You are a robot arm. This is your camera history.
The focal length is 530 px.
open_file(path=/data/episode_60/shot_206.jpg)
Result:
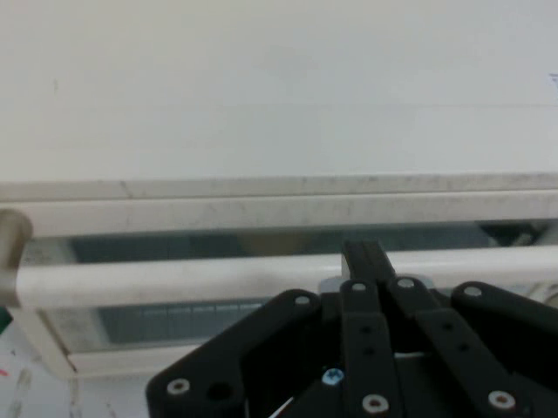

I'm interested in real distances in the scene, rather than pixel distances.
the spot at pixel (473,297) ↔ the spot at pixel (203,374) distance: 3 inches
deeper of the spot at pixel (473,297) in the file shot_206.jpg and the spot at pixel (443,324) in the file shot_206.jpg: the spot at pixel (473,297) in the file shot_206.jpg
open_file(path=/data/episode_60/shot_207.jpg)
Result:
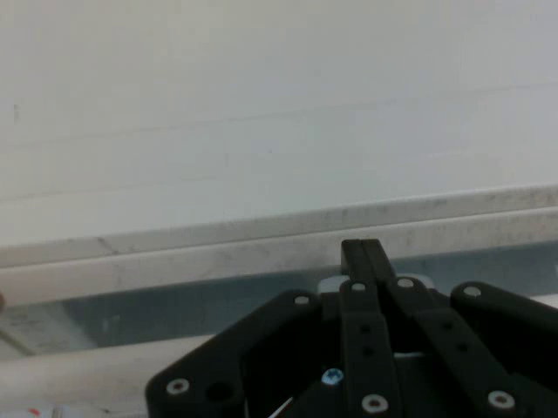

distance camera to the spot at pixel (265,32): 10 inches
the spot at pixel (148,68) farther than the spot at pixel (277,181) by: 2 inches
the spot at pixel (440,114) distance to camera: 9 inches
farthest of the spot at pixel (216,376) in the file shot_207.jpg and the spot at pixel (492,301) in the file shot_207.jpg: the spot at pixel (492,301) in the file shot_207.jpg
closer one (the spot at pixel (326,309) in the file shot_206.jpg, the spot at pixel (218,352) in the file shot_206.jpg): the spot at pixel (218,352) in the file shot_206.jpg
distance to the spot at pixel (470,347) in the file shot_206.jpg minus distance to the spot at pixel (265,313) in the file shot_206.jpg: -1 inch
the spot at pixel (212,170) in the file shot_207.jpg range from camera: 8 inches
